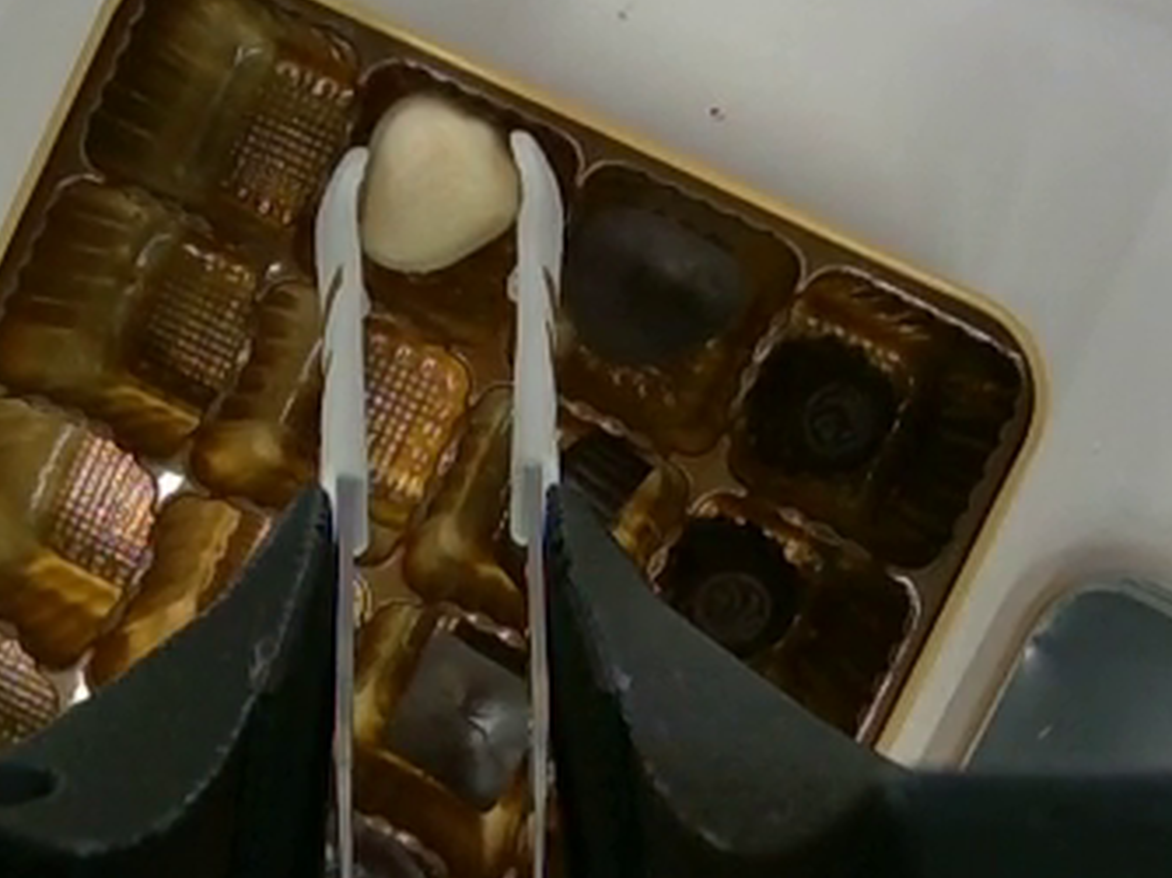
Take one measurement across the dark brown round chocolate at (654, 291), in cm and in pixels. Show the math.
Physical size: about 2.7 cm
Endpoints: (654, 215), (654, 365)
Size in pixels = 365 - 215 = 150 px
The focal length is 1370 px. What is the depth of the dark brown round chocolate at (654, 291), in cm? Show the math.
Distance from the camera = focal length * physical size / size in pixels = 1370 * 2.7 / 150 = 24.7 cm
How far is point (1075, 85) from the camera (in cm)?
28.6
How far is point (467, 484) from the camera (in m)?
0.259
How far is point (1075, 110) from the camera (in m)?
0.286
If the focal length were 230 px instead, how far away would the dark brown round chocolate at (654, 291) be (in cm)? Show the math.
Distance from the camera = focal length * physical size / size in pixels = 230 * 2.7 / 150 = 4.1 cm
